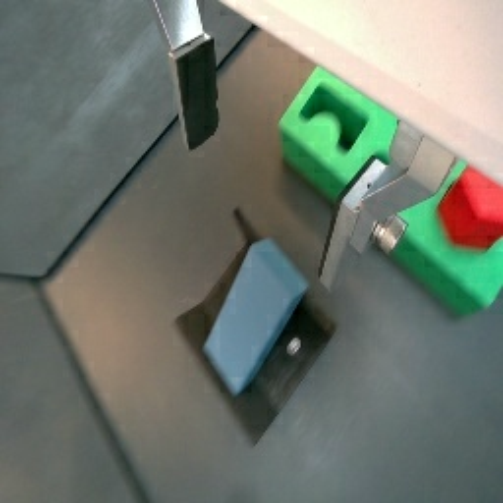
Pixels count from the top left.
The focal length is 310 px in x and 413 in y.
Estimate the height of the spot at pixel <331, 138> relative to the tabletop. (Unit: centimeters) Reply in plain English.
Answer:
Relative to the tabletop, the height of the spot at pixel <331, 138> is 4.9 cm.
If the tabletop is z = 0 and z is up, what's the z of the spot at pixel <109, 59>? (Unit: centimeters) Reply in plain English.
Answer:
Relative to the tabletop, the height of the spot at pixel <109, 59> is 6.8 cm.
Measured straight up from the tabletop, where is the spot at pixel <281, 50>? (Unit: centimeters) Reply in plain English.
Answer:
The spot at pixel <281, 50> is 0.0 cm above the tabletop.
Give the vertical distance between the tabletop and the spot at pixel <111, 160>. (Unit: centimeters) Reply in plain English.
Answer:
Relative to the tabletop, the height of the spot at pixel <111, 160> is 2.3 cm.
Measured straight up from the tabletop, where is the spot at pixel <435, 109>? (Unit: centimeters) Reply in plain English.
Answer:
Relative to the tabletop, the height of the spot at pixel <435, 109> is 26.7 cm.
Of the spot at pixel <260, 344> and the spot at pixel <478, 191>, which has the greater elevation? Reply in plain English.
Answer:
Of the spot at pixel <260, 344> and the spot at pixel <478, 191>, the spot at pixel <478, 191> is higher.
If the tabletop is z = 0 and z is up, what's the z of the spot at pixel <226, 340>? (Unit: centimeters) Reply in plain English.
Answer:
The spot at pixel <226, 340> is 4.8 cm above the tabletop.
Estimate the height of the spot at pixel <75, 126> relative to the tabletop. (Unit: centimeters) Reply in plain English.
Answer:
Relative to the tabletop, the height of the spot at pixel <75, 126> is 5.6 cm.
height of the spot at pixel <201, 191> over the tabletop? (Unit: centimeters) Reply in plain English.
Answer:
Relative to the tabletop, the height of the spot at pixel <201, 191> is 0.0 cm.
